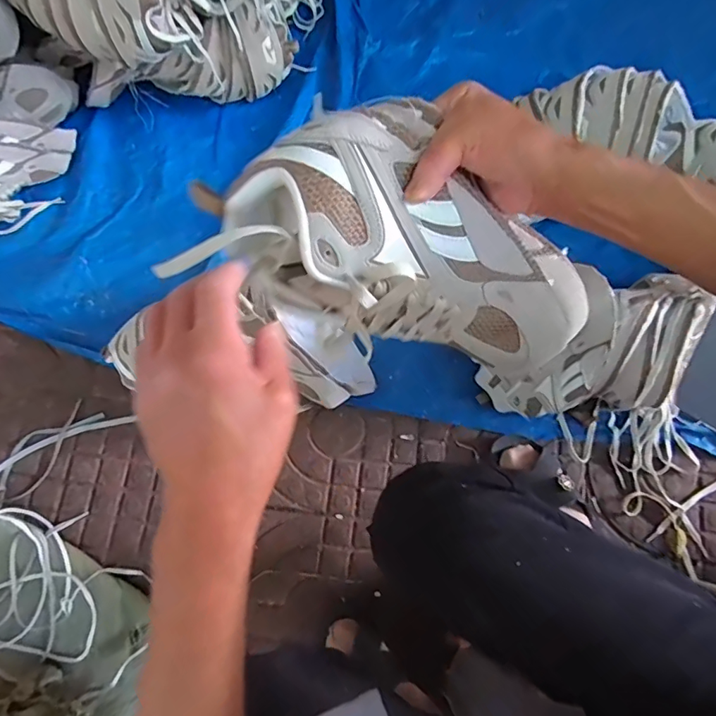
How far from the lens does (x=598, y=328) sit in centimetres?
53.7

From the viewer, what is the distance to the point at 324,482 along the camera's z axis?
697mm

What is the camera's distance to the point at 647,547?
2.225 feet

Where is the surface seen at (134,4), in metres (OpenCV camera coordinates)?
(-0.278, -0.440, 0.592)

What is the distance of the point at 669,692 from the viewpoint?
31.2 cm

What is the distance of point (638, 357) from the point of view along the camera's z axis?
60.0cm

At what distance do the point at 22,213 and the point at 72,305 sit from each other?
0.184 meters

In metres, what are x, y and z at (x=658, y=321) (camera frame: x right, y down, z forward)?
(0.365, -0.044, 0.577)

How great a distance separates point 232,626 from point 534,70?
103.7cm

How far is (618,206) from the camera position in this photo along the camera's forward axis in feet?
0.860

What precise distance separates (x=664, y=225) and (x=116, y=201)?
823 millimetres

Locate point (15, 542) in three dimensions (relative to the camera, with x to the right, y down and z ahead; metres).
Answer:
(-0.453, 0.244, 0.629)

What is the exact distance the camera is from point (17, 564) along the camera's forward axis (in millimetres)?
632

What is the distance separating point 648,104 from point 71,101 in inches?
34.61

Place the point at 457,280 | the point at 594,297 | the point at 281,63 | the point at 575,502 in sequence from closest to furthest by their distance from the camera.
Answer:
the point at 457,280
the point at 594,297
the point at 575,502
the point at 281,63

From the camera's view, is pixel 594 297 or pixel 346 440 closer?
pixel 594 297

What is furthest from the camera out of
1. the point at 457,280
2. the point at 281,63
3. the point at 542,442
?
the point at 281,63

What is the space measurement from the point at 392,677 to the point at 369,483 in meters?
0.241

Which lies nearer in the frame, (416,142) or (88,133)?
(416,142)

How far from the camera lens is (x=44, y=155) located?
765mm

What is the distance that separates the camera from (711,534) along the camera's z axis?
2.241 feet

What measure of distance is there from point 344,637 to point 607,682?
0.363 meters

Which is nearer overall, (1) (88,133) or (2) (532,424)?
(2) (532,424)
